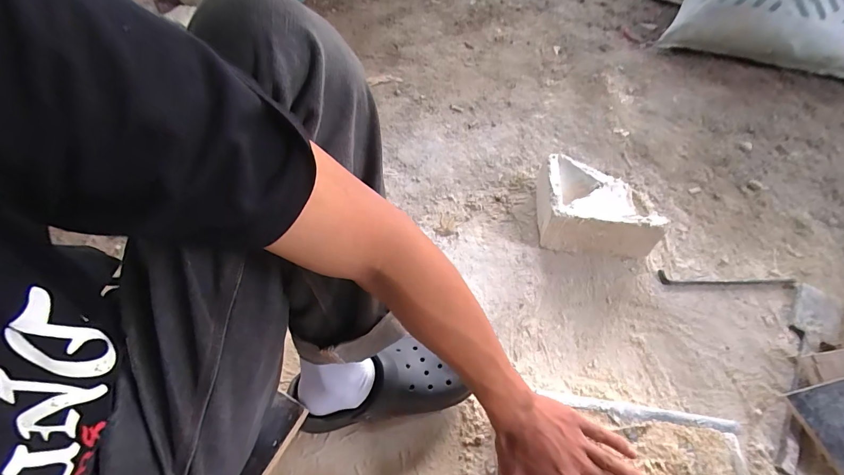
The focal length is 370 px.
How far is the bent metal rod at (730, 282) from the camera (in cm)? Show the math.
Opposite edges: (657, 277), (793, 286)
Actual span ≈ 24.5 cm
Apparent span = sqrt((793 - 657)^2 + (286 - 277)^2) = 136 px
Distance from the camera = focal length * actual span / apparent span = 370 * 24.5 / 136 = 66.7 cm
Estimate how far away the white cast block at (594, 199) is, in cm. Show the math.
Opposite edges: (536, 220), (669, 220)
Actual span ≈ 25.6 cm
Apparent span = 669 - 536 = 133 px
Distance from the camera = focal length * actual span / apparent span = 370 * 25.6 / 133 = 71.2 cm
